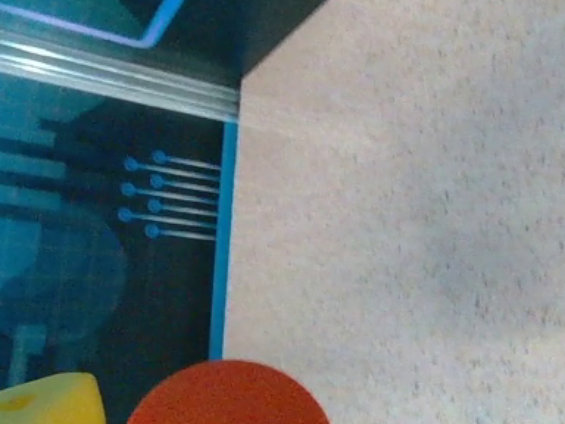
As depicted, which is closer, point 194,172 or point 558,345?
point 558,345

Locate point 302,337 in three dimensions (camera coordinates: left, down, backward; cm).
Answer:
(-2.1, 12.6, -58.7)

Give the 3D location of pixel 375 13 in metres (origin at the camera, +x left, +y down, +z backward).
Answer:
(-0.091, -0.192, -0.546)

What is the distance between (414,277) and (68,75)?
0.588m

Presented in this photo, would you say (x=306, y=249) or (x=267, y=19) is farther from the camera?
(x=267, y=19)

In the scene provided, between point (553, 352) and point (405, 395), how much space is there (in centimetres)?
14.0

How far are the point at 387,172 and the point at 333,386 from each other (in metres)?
0.198

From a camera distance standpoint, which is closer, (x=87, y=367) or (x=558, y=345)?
(x=558, y=345)

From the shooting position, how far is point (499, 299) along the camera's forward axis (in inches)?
14.25

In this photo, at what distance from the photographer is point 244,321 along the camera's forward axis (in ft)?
2.356

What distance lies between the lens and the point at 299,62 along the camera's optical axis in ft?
2.256

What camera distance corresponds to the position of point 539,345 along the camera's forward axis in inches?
12.99

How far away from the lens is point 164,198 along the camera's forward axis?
2.799ft

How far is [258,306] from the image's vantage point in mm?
693

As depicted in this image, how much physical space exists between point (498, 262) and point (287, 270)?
30.1cm

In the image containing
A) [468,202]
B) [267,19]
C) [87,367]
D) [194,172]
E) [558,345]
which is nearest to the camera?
[558,345]

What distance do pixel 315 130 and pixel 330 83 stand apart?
0.174 feet

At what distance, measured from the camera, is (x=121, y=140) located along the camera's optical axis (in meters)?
0.840

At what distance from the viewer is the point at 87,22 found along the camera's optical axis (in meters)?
0.736

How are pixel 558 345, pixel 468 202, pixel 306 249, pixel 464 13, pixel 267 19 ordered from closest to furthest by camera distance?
pixel 558 345 < pixel 468 202 < pixel 464 13 < pixel 306 249 < pixel 267 19

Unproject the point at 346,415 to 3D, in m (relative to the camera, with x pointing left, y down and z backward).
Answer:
(-0.056, 0.175, -0.498)

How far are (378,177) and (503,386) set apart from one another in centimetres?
21.3

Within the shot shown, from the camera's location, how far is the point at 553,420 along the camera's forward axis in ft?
1.033
